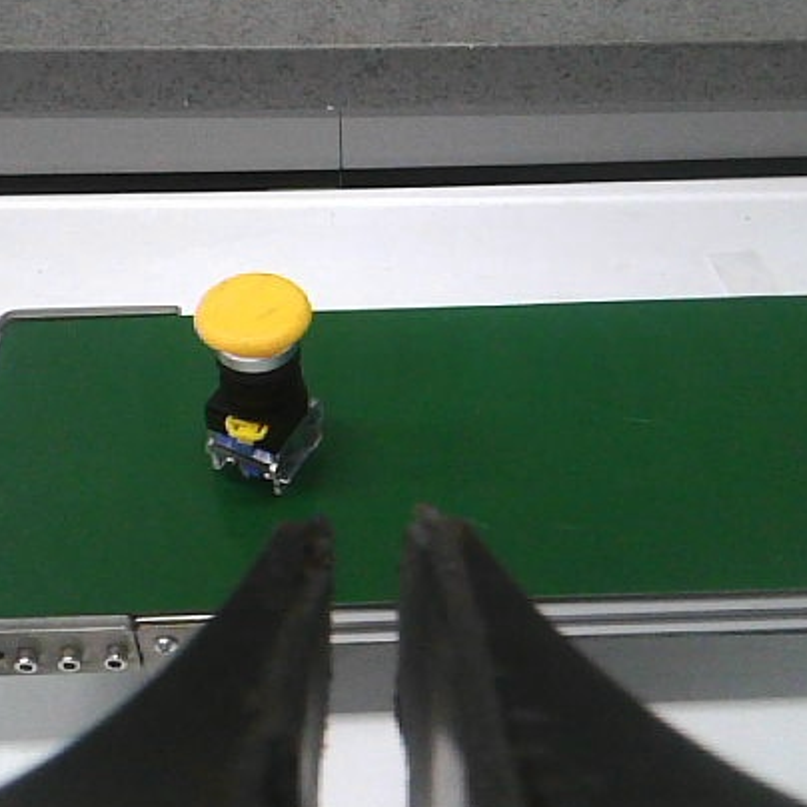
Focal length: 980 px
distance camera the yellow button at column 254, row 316 approx. 317 millimetres
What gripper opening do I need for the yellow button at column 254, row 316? approx. 37 millimetres
